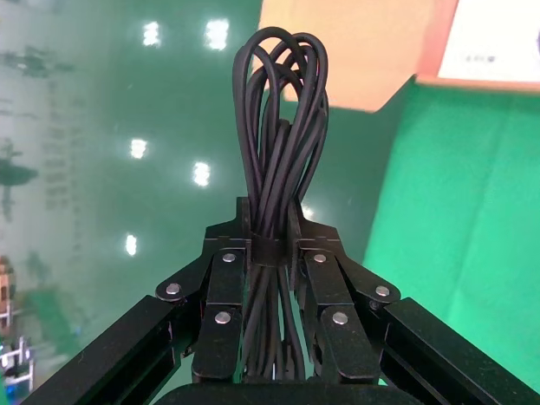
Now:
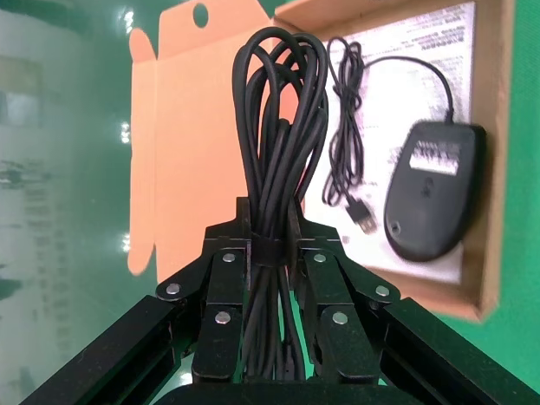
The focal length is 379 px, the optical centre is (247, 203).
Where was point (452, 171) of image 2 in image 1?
out of view
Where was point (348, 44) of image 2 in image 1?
out of view
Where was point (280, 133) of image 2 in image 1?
moved
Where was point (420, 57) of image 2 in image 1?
out of view
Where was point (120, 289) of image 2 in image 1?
[214, 123]
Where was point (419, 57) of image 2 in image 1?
out of view
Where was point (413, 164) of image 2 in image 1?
out of view
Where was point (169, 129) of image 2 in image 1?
out of view
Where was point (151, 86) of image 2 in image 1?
out of view
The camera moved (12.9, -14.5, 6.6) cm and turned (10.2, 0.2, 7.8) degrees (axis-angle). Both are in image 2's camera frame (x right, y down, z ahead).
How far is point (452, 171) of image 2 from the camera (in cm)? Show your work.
In image 1: out of view, so can't triangulate
Depth ≈ 25.5 cm
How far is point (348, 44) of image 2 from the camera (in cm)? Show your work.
In image 1: out of view, so can't triangulate
Depth ≈ 31.9 cm
